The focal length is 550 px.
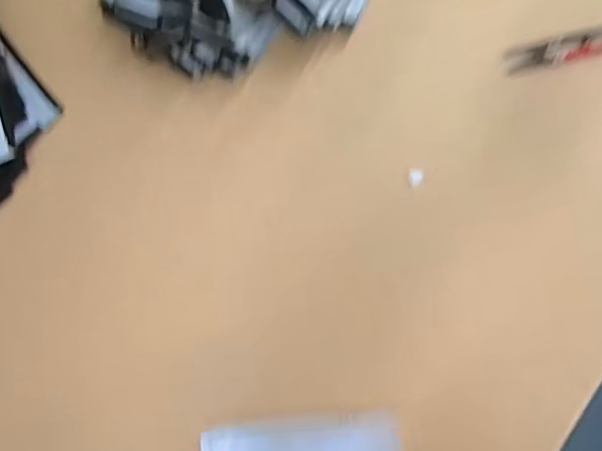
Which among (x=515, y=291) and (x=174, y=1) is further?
(x=515, y=291)

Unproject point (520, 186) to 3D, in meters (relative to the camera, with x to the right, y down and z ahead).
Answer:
(0.188, -0.031, 0.557)

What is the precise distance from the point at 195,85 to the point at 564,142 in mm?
338

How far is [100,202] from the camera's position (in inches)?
21.78

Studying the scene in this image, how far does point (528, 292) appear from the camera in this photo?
1.804ft

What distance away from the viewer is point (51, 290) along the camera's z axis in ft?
1.82

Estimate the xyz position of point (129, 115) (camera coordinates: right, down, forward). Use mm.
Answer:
(-176, -111, 543)

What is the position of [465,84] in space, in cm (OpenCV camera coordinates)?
(14.2, -12.7, 56.8)

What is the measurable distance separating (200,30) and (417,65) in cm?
20.9

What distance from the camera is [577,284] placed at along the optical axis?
1.802 feet

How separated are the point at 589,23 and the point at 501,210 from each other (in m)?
0.18

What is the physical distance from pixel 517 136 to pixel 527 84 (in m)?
0.05

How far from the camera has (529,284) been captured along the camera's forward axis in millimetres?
550

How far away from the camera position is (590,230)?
0.55 metres

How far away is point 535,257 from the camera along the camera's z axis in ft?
1.81

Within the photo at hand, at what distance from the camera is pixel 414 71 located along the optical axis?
56.8 centimetres

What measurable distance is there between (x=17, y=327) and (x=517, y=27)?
0.58 meters

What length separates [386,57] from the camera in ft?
1.88

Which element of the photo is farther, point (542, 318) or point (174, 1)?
point (542, 318)

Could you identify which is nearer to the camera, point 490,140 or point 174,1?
point 174,1

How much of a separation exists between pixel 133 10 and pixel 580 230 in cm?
44.4
